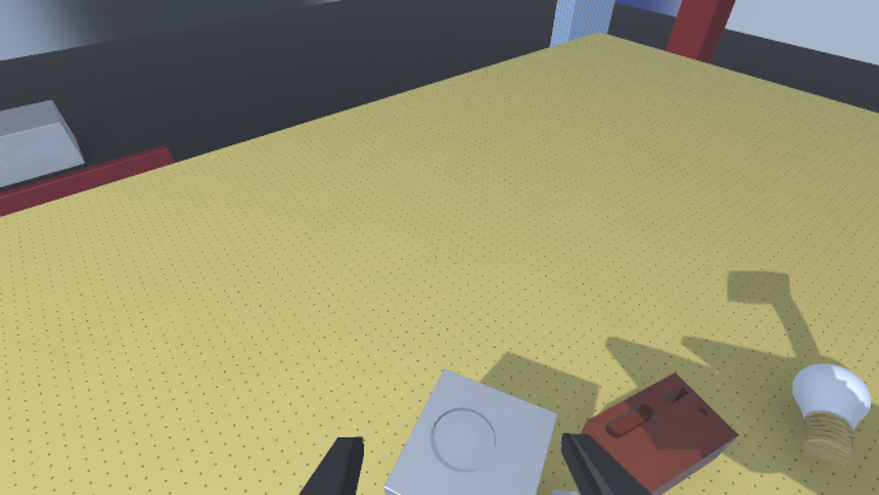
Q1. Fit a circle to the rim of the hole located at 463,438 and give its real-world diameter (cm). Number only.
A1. 4

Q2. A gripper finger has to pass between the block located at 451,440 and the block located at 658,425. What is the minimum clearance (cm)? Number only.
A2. 3

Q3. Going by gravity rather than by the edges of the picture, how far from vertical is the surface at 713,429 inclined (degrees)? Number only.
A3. 90

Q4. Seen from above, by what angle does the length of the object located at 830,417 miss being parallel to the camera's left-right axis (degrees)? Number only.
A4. 55

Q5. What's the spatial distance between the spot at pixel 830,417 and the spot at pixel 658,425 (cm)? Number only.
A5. 12

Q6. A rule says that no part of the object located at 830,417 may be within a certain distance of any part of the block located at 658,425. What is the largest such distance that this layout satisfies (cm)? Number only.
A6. 5

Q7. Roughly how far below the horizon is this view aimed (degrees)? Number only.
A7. 42

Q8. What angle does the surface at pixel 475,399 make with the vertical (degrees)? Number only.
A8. 90

